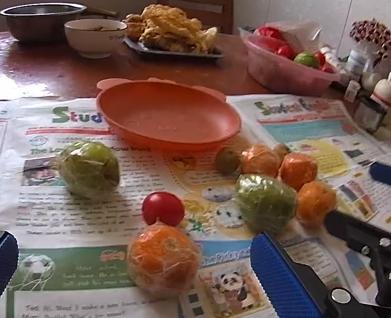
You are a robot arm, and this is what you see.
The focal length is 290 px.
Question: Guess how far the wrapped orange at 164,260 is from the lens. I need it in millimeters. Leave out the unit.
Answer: 148

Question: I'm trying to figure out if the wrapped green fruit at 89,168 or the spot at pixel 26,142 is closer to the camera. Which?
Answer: wrapped green fruit at 89,168

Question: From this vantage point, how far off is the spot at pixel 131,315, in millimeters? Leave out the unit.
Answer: 144

